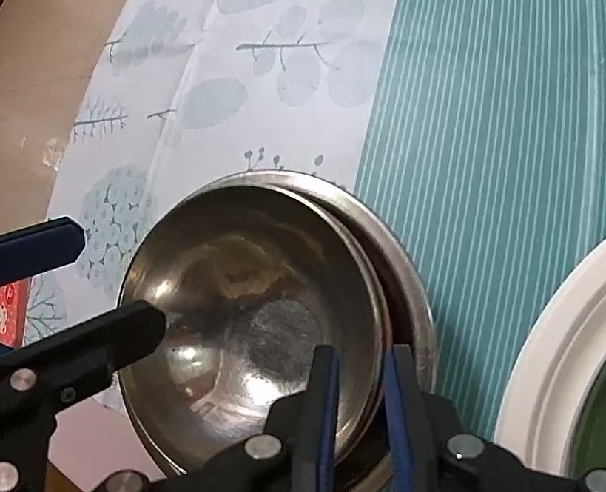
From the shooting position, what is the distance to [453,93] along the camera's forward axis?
21.8 cm

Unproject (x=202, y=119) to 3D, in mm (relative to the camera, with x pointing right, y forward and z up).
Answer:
(-66, 281, 81)

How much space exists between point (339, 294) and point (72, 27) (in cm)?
220.3

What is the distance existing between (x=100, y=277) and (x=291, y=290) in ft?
0.630

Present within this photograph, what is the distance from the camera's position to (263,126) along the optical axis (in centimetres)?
26.0

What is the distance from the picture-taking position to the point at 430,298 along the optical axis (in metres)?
0.206

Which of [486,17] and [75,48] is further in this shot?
[75,48]

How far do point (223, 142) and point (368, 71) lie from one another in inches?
3.78

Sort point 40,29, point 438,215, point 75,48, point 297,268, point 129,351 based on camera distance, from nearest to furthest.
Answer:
point 129,351 < point 297,268 < point 438,215 < point 75,48 < point 40,29

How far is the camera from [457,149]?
0.697 feet

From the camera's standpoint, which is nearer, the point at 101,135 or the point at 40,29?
the point at 101,135

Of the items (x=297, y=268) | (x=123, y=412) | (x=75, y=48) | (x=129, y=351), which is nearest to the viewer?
(x=129, y=351)

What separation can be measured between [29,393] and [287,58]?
235mm

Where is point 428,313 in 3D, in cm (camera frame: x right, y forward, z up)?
(4.4, 15.5, -2.4)

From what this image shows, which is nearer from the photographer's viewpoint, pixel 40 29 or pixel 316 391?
pixel 316 391

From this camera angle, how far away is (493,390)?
0.186m

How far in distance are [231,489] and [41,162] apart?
1938 mm

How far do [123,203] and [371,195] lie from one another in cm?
17.4

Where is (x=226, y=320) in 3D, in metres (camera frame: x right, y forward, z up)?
(-0.029, 0.169, -0.028)

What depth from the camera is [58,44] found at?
1.772 m

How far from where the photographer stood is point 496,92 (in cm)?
20.9

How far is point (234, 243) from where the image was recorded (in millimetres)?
165

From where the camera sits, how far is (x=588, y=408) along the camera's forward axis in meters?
0.140
